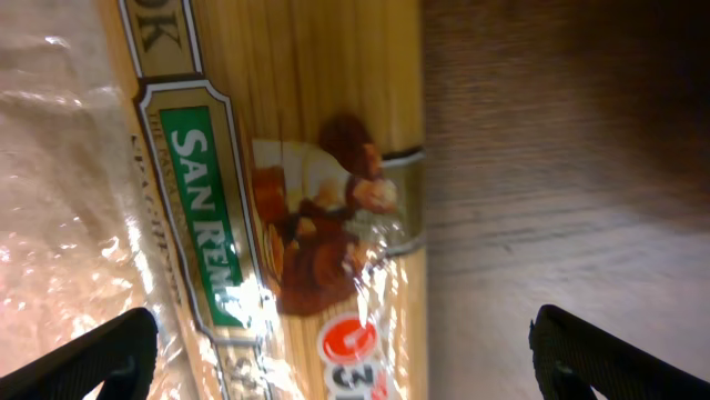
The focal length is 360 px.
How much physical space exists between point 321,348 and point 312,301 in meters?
0.017

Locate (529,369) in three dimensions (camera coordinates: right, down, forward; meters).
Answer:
(0.076, 0.074, 0.156)

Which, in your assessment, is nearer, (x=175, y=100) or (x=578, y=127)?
(x=175, y=100)

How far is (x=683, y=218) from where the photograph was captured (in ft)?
0.443

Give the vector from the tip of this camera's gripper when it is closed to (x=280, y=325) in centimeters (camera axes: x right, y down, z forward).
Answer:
(-2.2, 0.5, 1.6)

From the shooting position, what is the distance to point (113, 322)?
78mm

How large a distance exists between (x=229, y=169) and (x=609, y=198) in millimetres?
133

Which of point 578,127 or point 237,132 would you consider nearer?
point 237,132

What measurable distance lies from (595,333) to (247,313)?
91 millimetres

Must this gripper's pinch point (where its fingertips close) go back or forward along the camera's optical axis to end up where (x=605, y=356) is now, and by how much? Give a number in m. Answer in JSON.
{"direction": "back", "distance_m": 0.023}

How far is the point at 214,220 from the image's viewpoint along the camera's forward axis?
100mm

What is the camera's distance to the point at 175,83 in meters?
0.088

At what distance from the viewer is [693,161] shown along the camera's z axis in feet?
0.419

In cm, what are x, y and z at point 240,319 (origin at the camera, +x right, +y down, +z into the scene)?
(-3.6, 3.7, 11.1)

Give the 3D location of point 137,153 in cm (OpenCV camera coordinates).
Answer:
(-6.2, -1.3, 10.2)

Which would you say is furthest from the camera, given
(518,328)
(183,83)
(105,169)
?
(518,328)

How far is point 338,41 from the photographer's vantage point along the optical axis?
0.287 feet

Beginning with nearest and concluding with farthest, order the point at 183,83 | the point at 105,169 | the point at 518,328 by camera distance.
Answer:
the point at 183,83, the point at 105,169, the point at 518,328

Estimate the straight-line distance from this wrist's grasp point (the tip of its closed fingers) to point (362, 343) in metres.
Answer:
0.025

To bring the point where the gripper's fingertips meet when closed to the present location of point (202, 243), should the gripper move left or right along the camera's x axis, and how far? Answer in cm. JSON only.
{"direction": "left", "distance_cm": 4.3}

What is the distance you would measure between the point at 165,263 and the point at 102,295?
0.122 ft

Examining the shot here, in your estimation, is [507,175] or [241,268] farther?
[507,175]

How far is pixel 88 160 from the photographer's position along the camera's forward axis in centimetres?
11.6

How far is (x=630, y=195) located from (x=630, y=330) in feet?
0.206

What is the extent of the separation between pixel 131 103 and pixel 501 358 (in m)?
0.164

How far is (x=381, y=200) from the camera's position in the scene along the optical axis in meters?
0.103

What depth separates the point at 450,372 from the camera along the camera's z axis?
15.5cm
